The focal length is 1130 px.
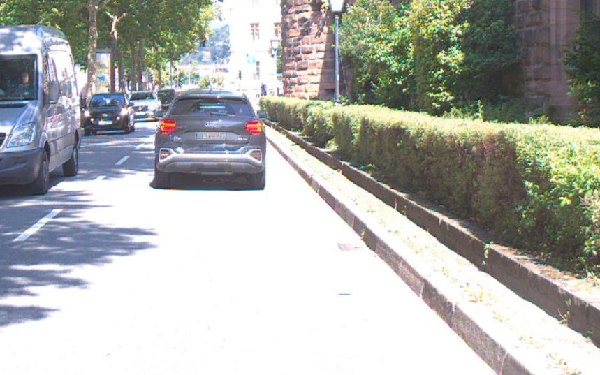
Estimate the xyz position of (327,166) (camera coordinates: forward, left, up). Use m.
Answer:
(20.28, -0.48, 0.36)

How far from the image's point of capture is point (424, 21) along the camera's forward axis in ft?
98.6

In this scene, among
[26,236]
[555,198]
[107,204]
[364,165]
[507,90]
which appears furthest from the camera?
[507,90]

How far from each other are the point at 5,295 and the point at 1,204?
24.5 feet

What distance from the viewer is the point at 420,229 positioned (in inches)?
445

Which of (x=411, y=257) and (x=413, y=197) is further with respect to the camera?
(x=413, y=197)

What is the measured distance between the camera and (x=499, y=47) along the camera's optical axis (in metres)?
28.8

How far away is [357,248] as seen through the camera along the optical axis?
1145cm

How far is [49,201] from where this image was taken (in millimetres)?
15679

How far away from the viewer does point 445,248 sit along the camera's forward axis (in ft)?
33.2

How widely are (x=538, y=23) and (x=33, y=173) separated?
15.6 metres

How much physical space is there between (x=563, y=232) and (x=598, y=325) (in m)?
1.97

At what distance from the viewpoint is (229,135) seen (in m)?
17.0

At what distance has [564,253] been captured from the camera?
27.5 ft

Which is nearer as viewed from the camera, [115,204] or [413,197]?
[413,197]

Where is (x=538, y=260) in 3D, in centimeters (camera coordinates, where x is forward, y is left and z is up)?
(802, -165, -48)

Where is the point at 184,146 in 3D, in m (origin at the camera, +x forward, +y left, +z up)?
(16.98, 1.75, 0.58)

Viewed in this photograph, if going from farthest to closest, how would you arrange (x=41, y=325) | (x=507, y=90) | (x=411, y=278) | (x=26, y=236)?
(x=507, y=90)
(x=26, y=236)
(x=411, y=278)
(x=41, y=325)

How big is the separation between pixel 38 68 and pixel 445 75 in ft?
47.8

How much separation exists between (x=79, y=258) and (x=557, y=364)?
5588 millimetres

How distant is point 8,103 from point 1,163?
978mm

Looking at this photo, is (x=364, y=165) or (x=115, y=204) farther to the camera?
(x=364, y=165)

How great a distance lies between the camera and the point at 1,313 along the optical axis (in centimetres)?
777
